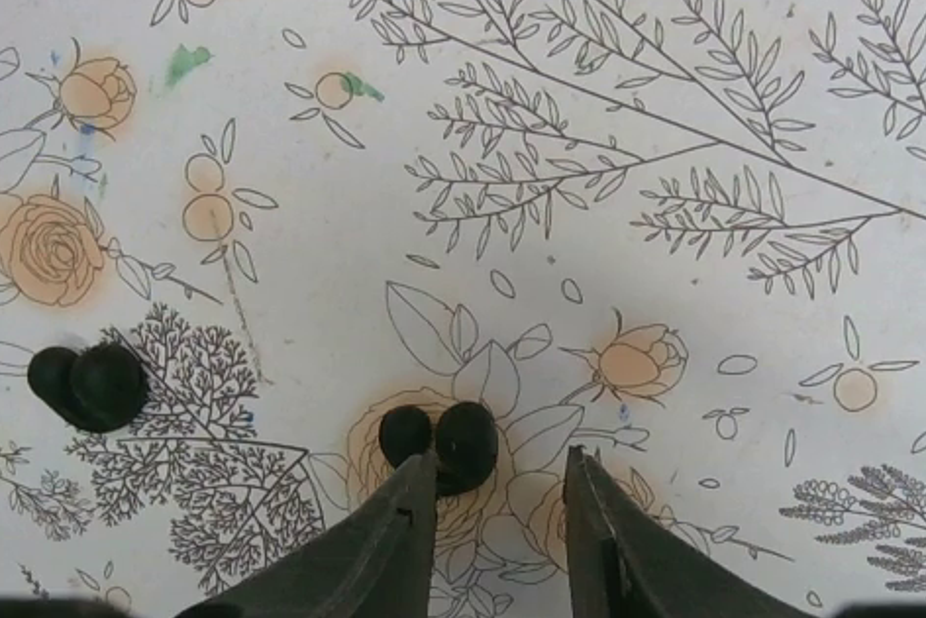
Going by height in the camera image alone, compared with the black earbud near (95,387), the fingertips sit lower.
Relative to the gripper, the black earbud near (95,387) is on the left.
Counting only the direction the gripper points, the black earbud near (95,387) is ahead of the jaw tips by 0.03 m.
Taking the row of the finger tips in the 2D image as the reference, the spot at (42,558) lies below it.
